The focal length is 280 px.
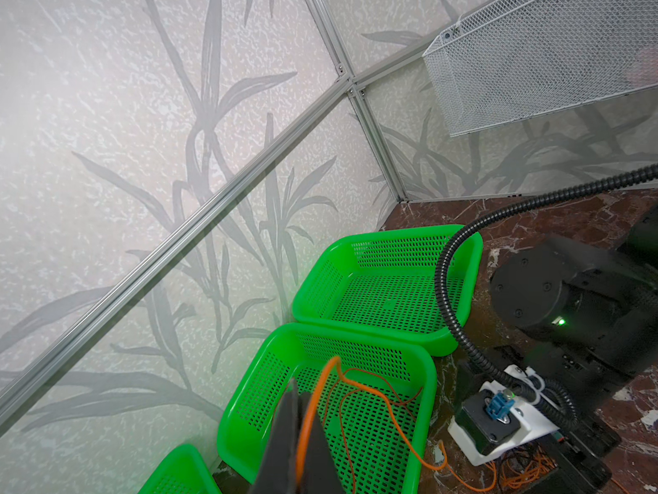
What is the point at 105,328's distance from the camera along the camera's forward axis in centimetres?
46.6

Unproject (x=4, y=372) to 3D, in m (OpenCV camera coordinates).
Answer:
(-0.498, 0.180, 0.380)

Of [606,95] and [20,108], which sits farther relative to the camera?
[606,95]

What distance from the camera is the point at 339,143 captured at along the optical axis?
830mm

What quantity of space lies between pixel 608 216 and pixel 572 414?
1.566 ft

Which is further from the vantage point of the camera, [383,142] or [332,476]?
[383,142]

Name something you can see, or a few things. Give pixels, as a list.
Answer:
- orange cable (389,410)

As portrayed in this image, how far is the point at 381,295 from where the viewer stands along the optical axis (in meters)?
0.690

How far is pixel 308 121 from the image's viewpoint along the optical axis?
704mm

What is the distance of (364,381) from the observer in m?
0.556

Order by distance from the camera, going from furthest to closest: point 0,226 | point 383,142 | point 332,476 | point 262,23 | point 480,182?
point 383,142, point 480,182, point 262,23, point 0,226, point 332,476

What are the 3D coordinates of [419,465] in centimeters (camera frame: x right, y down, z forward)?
(10.5, 24.1, 34.9)

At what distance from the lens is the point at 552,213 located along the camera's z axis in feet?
2.077

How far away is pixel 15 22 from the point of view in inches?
14.43

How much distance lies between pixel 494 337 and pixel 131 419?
672 millimetres

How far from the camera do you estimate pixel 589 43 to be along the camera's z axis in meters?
0.471

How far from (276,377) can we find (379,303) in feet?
0.922

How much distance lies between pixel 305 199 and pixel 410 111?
0.364 m
